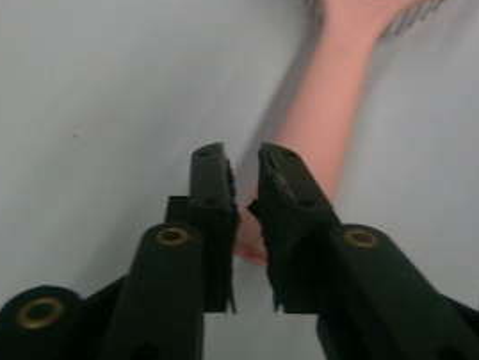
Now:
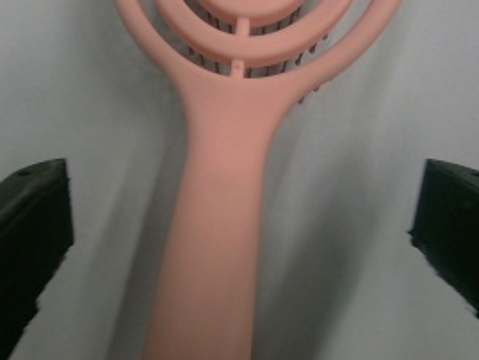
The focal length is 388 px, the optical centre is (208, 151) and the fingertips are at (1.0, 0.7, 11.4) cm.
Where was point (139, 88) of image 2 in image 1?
[285, 12]
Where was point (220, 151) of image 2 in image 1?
[344, 33]
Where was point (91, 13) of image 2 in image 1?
out of view
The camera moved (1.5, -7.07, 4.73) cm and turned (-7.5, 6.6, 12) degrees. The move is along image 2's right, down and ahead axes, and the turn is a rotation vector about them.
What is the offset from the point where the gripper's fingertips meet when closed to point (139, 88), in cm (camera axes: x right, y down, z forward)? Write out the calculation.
Match in image 1: (285, 12)
Lens distortion: small
Without the rotation = (285, 12) rotated by (7.5, -6.6, -12) degrees = (206, -55)
Parallax in y = -55 - 88 = -143 px
Pixels from centre = -55 - 151 = -206 px
Depth = (focal length * move down - pixels from centre * move ahead) / parallax = (388 * (-7.07) - (-206) * 4.73) / (-143) = (-2743.16 - (-974.38)) / (-143) = -1768.78 / (-143) = 12.4 cm
Right of the camera = (x - centre x) * depth / focal length = (139 - 208) * 12.4 / 388 = -2.2 cm
Down from the camera = (y - centre y) * depth / focal length = (88 - 151) * 12.4 / 388 = -2.0 cm
From the fingertips = (right, down, depth) - fingertips = (-2.2, -2.0, 12.4) - (1.0, 0.7, 11.4) = (-3.2, -2.7, 1.0) cm
Is that point where the fingertips would close? no
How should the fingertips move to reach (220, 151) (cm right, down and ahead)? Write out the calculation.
Match in image 1: (344, 33)
Lens distortion: small
Without the rotation = (344, 33) rotated by (7.5, -6.6, -12) degrees = (269, -43)
Parallax in y = -43 - 151 = -194 px
Pixels from centre = -43 - 151 = -194 px
Depth = (focal length * move down - pixels from centre * move ahead) / parallax = (388 * (-7.07) - (-194) * 4.73) / (-194) = (-2743.16 - (-917.62)) / (-194) = -1825.54 / (-194) = 9.4 cm
Right of the camera = (x - centre x) * depth / focal length = (220 - 208) * 9.4 / 388 = 0.3 cm
Down from the camera = (y - centre y) * depth / focal length = (151 - 151) * 9.4 / 388 = 0.0 cm
From the fingertips = (right, down, depth) - fingertips = (0.3, 0.0, 9.4) - (1.0, 0.7, 11.4) = (-0.7, -0.7, -2.0) cm
Is that point where the fingertips would close? maybe
